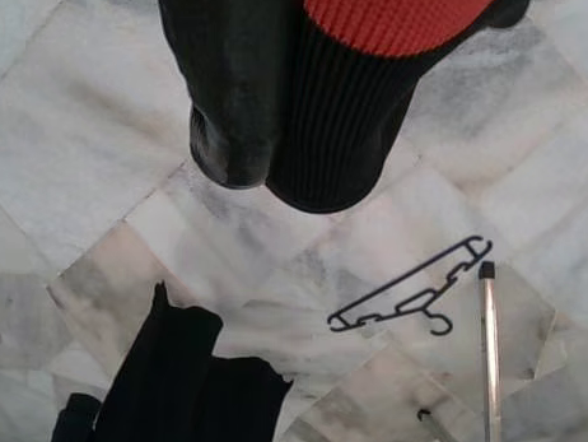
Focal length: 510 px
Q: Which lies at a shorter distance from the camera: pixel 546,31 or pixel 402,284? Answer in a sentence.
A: Pixel 546,31 is nearer the lens.
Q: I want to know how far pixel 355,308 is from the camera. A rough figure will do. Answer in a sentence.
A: The depth is 103 centimetres.
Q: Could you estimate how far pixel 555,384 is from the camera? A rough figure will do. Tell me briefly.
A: Approximately 110 centimetres.
